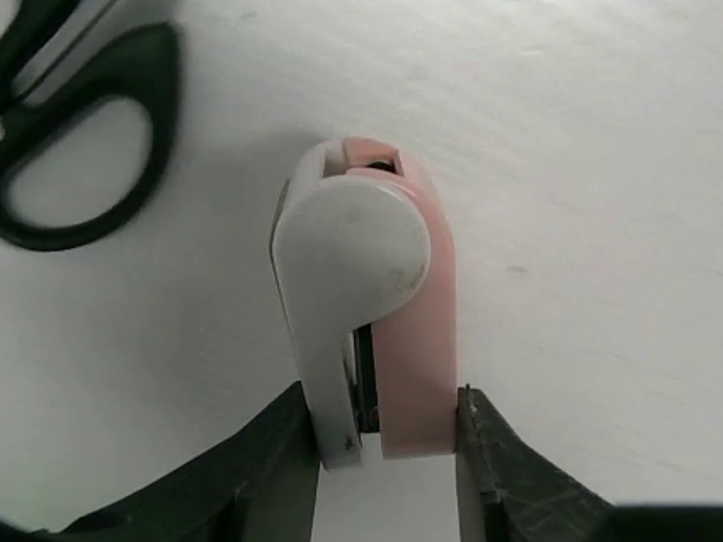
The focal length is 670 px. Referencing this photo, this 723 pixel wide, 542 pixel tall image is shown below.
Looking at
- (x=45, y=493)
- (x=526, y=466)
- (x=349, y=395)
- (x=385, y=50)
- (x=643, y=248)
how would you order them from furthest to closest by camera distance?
1. (x=45, y=493)
2. (x=643, y=248)
3. (x=385, y=50)
4. (x=349, y=395)
5. (x=526, y=466)

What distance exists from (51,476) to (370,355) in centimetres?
12.0

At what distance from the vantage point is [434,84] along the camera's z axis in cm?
15.7

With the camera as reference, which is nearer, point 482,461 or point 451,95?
point 482,461

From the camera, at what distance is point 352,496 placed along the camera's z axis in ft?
0.661

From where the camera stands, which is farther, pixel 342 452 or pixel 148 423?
pixel 148 423

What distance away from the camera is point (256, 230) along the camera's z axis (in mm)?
168

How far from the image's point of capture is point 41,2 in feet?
0.466

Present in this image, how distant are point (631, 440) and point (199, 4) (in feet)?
0.552

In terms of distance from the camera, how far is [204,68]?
154 mm

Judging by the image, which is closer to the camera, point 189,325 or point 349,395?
point 349,395

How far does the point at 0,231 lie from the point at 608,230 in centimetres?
14.7

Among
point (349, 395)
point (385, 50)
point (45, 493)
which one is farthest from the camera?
point (45, 493)

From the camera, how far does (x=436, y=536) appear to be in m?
0.209

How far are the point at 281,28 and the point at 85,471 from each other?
0.133 m

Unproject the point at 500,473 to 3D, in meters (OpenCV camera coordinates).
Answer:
(0.019, 0.028, 0.090)

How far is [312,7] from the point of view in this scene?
5.91 inches

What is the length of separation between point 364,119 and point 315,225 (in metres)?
0.060

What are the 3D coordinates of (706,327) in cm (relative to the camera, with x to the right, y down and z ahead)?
(10.0, 1.6, 18.4)

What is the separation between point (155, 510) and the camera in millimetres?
78

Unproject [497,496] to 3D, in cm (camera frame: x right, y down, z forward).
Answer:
(1.7, 2.8, 8.1)

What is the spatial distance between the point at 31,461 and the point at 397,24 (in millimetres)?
153

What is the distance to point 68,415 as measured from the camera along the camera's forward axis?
186 mm
